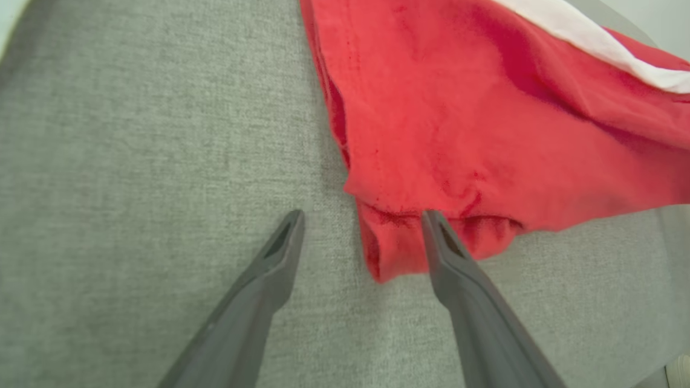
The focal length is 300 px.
please estimate depth for the surface at (359, 112)
Measure in centimetres. Answer: 9.8 centimetres
Estimate the distance from the camera to the surface at (667, 382). Measure in centimetres. Answer: 57.7 centimetres
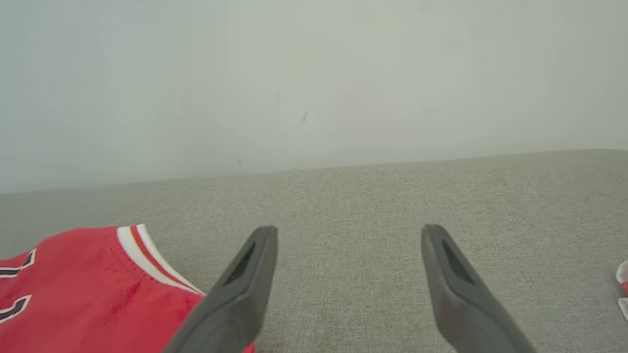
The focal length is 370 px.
please estimate depth for the surface at (17, 122)
Measure in centimetres. Answer: 59.1 centimetres
Estimate the distance from the camera to the surface at (215, 251). Measure in centimetres. Answer: 29.1 centimetres
